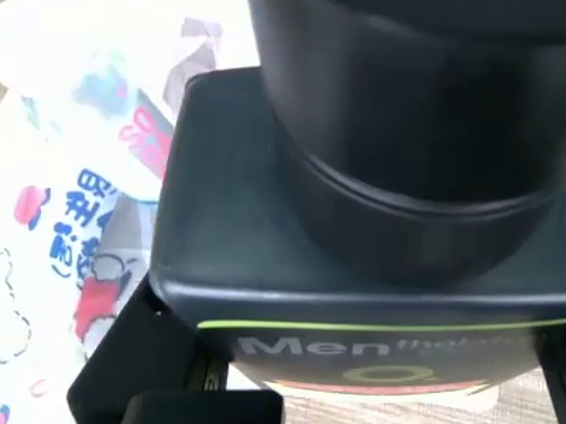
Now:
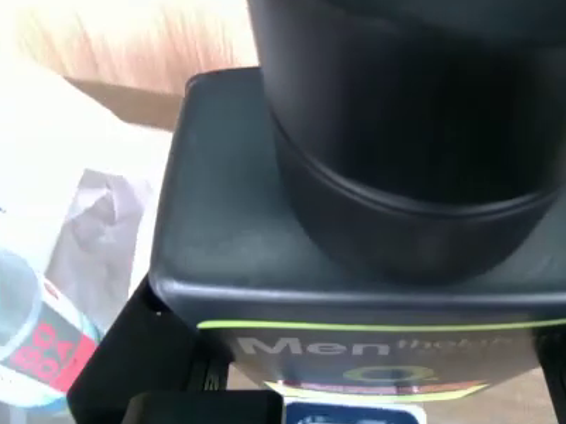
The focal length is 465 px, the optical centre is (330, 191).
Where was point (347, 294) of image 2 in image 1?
moved
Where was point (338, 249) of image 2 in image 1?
on the gripper
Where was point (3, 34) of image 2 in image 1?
out of view
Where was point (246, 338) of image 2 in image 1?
on the gripper
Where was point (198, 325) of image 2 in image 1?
on the gripper
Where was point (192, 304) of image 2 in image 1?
on the gripper
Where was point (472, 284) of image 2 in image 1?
on the gripper
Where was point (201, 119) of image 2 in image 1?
on the gripper
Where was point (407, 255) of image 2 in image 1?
on the gripper
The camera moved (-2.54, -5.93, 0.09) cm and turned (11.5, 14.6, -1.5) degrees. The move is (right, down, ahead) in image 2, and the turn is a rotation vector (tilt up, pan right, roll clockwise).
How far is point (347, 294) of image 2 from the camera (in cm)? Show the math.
In image 1: it moved, so can't triangulate
Estimated depth ≈ 6.7 cm
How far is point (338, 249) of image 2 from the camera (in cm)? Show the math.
In image 1: it moves with the camera, so can't triangulate
Estimated depth ≈ 6.5 cm
